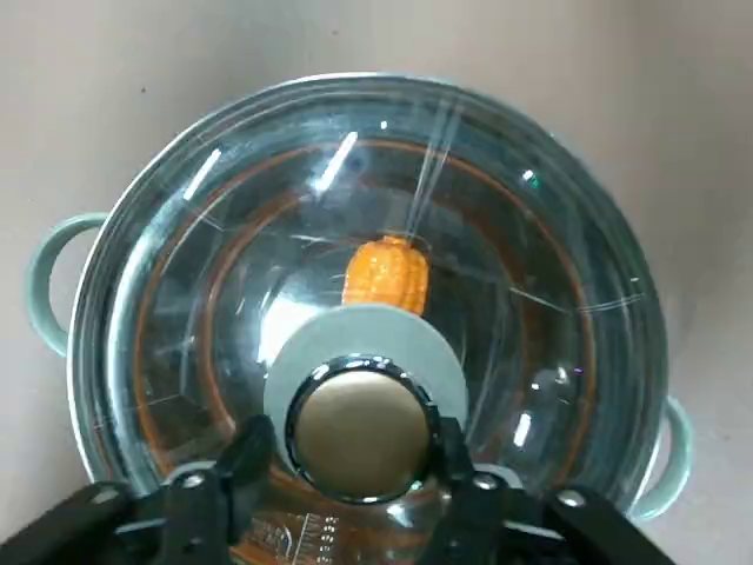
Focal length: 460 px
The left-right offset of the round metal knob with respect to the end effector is 0.4 centimeters right.
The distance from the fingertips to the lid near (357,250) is 8.3 centimeters.
